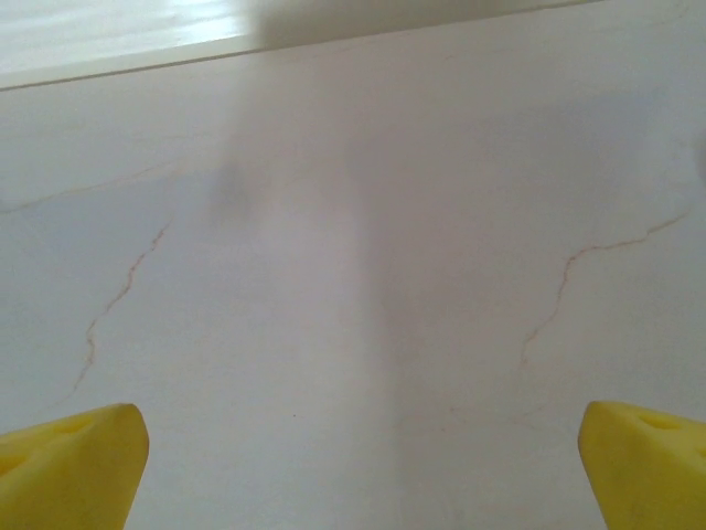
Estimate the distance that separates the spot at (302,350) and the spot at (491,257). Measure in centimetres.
9.9 cm
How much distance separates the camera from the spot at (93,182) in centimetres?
27.8 cm
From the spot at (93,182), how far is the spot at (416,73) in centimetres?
24.8 cm
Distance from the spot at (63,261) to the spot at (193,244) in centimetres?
7.1 cm
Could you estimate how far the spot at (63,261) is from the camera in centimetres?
23.1 cm
